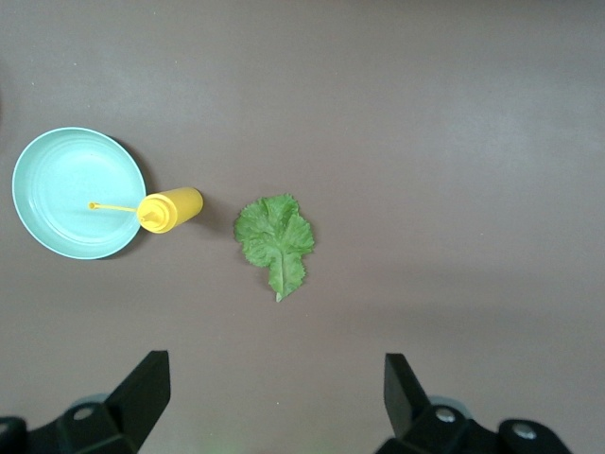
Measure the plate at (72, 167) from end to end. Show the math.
Real size ≈ 19.5 cm
Edge pixels: (13, 193), (145, 193)
Apparent size = 145 - 13 = 132 px
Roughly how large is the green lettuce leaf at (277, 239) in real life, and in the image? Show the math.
Real size ≈ 14.4 cm
Edge pixels: (254, 202), (302, 279)
Apparent size = √((302 - 254)² + (279 - 202)²) = 91 px
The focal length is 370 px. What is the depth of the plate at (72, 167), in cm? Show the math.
Depth = focal length × real size / apparent size = 370 × 19.5 / 132 = 54.7 cm
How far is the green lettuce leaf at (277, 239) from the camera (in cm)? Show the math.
Depth = focal length × real size / apparent size = 370 × 14.4 / 91 = 58.5 cm
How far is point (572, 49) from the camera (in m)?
0.54
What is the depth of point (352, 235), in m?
0.59
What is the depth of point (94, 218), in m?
0.57
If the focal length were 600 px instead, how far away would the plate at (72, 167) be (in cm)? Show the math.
Depth = focal length × real size / apparent size = 600 × 19.5 / 132 = 88.6 cm
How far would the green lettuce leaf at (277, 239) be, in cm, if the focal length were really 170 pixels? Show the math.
Depth = focal length × real size / apparent size = 170 × 14.4 / 91 = 26.9 cm
